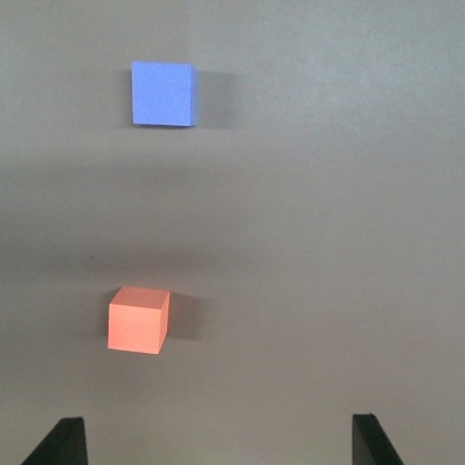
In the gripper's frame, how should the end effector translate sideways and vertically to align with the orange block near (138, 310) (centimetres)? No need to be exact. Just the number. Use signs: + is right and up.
-12, -4
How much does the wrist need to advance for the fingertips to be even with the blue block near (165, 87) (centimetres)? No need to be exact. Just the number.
31
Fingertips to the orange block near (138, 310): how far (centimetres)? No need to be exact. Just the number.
38
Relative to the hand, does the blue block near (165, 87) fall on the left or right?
left
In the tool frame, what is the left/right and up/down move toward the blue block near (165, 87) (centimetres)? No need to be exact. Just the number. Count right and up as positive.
-7, 20
